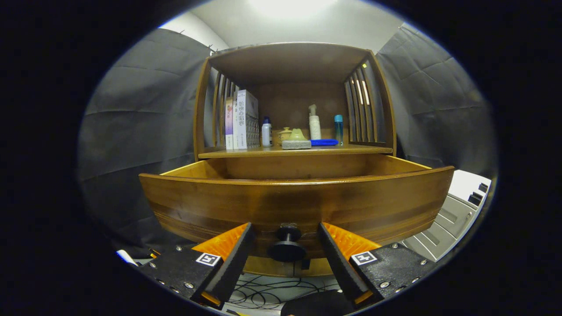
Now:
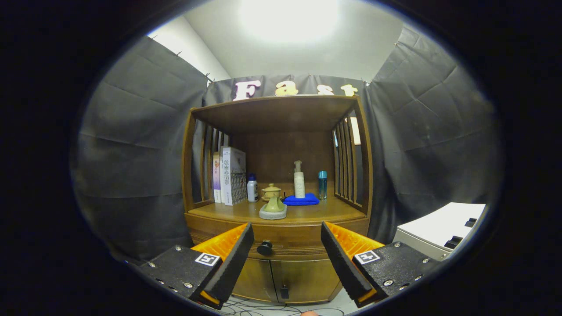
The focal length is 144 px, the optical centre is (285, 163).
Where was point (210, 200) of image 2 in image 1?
[222, 146]
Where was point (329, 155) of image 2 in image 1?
[343, 105]
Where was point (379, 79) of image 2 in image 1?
[385, 52]
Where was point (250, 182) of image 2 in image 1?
[265, 125]
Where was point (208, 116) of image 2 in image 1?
[222, 64]
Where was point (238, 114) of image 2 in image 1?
[252, 60]
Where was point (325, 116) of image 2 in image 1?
[338, 66]
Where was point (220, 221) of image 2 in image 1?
[234, 158]
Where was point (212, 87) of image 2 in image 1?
[215, 55]
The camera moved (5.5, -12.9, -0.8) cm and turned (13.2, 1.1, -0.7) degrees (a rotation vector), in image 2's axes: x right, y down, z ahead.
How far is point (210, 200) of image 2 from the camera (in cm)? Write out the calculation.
Same point in image 1: (222, 146)
Lens distortion: too large to triangulate
Depth by eye ~ 49.9 cm
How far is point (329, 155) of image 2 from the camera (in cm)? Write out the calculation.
Same point in image 1: (343, 105)
Lens distortion: too large to triangulate
Depth by eye ~ 67.9 cm
